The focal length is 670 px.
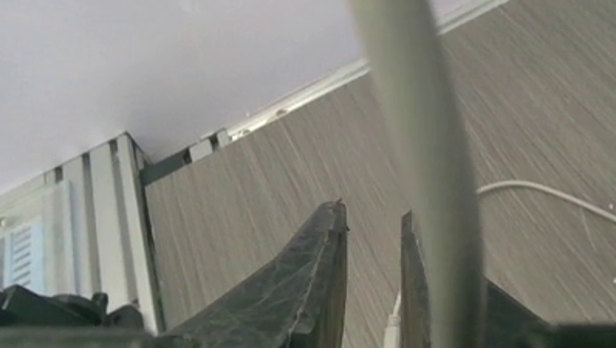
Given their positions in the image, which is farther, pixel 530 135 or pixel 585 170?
pixel 530 135

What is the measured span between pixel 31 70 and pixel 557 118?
45.4cm

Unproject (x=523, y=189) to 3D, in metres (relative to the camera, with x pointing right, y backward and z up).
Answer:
(0.154, -0.464, -0.011)

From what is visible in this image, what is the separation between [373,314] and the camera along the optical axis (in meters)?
0.45

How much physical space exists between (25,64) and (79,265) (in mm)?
184

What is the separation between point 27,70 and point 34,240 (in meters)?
0.15

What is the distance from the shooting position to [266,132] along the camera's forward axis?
610 mm

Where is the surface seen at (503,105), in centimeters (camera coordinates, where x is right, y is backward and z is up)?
(15.7, -52.0, 5.4)

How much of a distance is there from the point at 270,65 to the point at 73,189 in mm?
221

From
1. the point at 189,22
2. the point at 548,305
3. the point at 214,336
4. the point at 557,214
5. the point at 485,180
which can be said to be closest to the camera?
the point at 214,336

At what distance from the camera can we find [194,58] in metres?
0.65

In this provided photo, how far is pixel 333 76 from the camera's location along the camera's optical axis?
0.67 metres

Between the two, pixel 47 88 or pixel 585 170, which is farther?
pixel 47 88

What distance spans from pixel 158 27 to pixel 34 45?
0.344 feet

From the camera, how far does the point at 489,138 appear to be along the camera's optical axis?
1.655 feet

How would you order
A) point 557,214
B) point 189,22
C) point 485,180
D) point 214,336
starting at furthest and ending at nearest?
point 189,22
point 485,180
point 557,214
point 214,336

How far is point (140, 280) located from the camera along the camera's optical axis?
55.2 centimetres

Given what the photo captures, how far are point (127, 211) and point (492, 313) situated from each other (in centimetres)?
55.8

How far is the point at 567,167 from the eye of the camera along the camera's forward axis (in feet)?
1.51

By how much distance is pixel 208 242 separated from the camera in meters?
0.55

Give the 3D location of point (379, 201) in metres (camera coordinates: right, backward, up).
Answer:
(0.056, -0.509, -0.021)

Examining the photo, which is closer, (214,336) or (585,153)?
(214,336)

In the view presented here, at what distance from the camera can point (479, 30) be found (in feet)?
1.93
